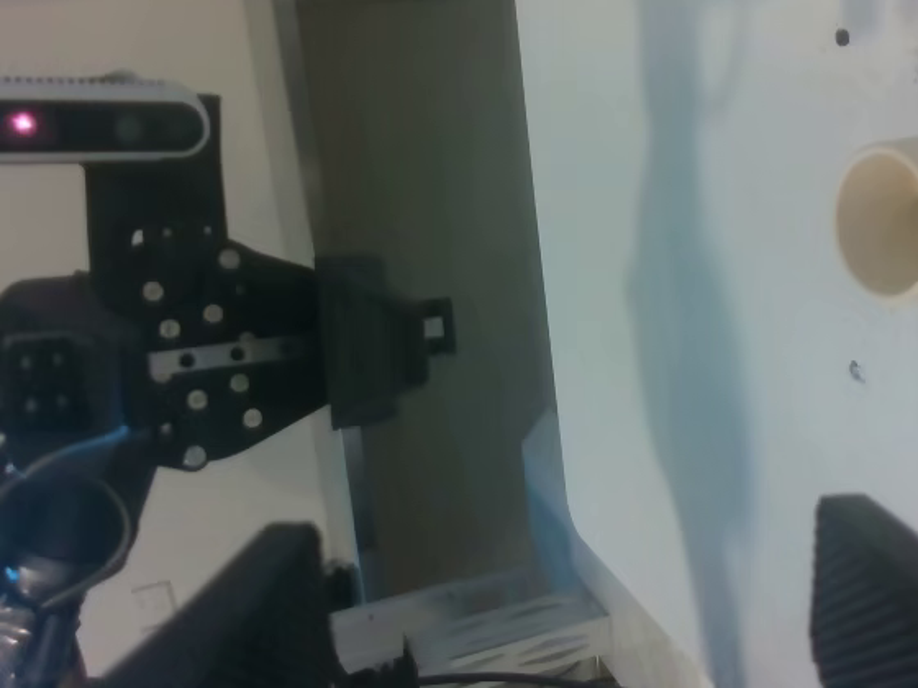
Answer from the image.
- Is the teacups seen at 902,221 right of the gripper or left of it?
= right
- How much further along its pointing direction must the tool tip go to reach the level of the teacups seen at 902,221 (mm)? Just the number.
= 220
